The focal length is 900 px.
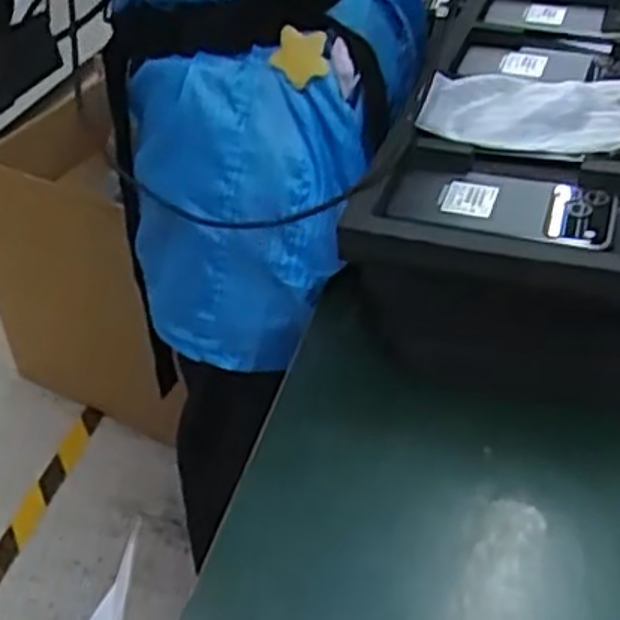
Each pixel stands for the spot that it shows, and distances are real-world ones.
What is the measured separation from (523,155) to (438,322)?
168 mm

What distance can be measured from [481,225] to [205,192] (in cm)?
22.6

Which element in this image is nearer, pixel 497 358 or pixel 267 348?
pixel 497 358

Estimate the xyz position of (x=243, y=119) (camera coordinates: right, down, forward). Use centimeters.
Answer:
(-5.1, -14.6, 68.7)

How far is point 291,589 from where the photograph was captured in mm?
543

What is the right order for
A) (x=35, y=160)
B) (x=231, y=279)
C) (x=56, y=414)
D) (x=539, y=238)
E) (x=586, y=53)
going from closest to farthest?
(x=539, y=238) < (x=231, y=279) < (x=586, y=53) < (x=35, y=160) < (x=56, y=414)

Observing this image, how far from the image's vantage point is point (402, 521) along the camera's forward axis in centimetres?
57.4

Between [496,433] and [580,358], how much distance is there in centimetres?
7.9

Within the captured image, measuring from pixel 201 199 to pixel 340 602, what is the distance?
34.0 cm

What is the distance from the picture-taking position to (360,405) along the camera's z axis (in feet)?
2.135

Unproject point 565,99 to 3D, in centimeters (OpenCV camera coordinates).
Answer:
(20.1, -16.6, 70.1)

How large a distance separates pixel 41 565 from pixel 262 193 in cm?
96.3

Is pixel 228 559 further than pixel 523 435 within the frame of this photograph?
No

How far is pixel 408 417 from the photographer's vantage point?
0.645 meters

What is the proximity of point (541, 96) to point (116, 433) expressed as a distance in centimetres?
109.6

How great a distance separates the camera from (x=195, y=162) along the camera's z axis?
71.6 cm

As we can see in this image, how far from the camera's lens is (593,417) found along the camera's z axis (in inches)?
25.03

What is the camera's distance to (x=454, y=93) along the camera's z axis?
0.741 meters

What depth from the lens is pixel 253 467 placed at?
61.1 cm

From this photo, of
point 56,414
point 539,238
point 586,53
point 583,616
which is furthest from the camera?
point 56,414

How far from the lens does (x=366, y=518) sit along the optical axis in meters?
0.577

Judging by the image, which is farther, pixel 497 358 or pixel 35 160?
pixel 35 160

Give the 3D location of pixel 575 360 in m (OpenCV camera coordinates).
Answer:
(0.187, 0.035, 0.623)
